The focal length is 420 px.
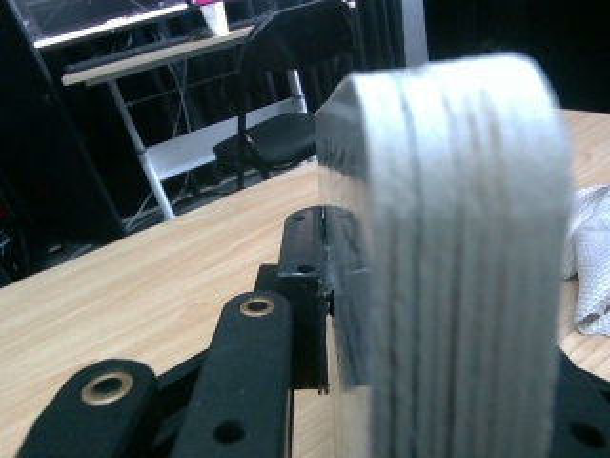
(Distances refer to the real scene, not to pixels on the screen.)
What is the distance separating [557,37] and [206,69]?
1.453 m

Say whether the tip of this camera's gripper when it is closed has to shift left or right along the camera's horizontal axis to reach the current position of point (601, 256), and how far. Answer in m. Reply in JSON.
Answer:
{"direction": "right", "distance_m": 0.152}

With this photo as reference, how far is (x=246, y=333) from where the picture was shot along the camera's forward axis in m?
0.069

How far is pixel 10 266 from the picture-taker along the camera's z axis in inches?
58.63

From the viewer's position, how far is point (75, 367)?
0.291m

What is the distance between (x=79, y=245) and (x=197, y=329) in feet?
5.615

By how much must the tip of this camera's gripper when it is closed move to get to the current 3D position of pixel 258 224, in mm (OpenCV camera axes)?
(-58, -12, 306)

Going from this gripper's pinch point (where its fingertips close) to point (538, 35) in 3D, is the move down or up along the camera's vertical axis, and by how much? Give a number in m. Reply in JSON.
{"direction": "up", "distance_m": 0.505}

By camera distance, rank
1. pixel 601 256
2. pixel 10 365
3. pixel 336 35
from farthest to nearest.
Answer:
pixel 336 35, pixel 10 365, pixel 601 256

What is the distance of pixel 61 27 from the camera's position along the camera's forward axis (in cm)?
142.9

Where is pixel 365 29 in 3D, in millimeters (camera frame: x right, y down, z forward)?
(327, -1079, 2228)

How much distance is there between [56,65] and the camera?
1449mm

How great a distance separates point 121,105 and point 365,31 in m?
1.355

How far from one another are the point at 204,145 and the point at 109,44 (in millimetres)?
529

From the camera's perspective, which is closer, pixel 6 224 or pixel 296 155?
pixel 296 155

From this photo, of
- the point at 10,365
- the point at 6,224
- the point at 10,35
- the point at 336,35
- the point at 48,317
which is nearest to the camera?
the point at 10,365

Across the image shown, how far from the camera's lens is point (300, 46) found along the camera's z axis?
1.098 meters

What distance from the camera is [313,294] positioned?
8.7 centimetres

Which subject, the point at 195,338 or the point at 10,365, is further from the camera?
the point at 10,365

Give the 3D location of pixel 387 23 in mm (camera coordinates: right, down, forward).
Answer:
(468, -1152, 2309)

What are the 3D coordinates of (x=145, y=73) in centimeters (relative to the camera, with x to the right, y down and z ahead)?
(-68.4, -67.0, 178.9)

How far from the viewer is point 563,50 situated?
3.289 ft

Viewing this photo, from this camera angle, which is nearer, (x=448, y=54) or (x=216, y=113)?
(x=448, y=54)

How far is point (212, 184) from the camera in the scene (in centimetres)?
214.3

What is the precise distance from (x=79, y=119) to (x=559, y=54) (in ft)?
5.392

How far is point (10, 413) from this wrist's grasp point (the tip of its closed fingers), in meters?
0.275

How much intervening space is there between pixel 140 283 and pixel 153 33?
157.5cm
